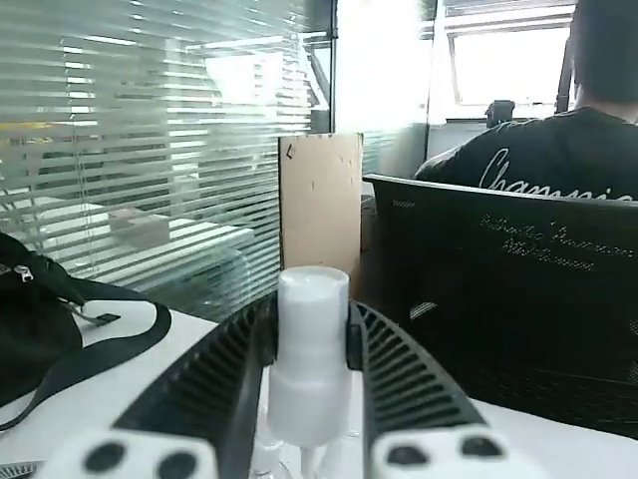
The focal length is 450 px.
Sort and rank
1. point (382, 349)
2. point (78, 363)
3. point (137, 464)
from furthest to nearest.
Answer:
point (78, 363) → point (382, 349) → point (137, 464)

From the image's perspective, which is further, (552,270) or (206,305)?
(206,305)

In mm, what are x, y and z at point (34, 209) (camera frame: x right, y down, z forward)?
(-502, -53, 773)

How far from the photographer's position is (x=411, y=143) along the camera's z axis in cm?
200.9

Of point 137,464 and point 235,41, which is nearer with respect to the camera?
point 137,464

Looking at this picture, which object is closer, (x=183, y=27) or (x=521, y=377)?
(x=521, y=377)

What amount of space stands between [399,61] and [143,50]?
3.712 feet

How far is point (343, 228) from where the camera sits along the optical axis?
1482mm

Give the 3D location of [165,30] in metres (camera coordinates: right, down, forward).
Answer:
(-0.337, -0.437, 0.942)

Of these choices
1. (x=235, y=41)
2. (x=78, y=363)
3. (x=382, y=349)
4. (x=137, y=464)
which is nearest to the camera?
(x=137, y=464)

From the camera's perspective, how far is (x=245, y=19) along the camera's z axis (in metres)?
1.11

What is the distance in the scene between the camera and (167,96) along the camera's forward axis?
96.6 cm

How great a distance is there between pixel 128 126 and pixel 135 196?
140mm

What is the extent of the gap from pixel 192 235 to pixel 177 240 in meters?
0.04

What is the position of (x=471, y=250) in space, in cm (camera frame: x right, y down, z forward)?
(20.2, 1.6, 63.4)

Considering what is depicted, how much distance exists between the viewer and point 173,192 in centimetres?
100.8

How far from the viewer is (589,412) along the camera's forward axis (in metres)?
0.56

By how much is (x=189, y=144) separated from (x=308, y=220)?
40.6 centimetres

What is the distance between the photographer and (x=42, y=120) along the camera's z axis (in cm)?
76.8

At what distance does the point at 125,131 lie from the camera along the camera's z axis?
899 millimetres

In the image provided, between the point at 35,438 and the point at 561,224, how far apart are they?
2.118ft

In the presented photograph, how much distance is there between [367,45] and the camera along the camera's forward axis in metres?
1.56

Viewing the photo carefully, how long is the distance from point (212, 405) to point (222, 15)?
1137mm
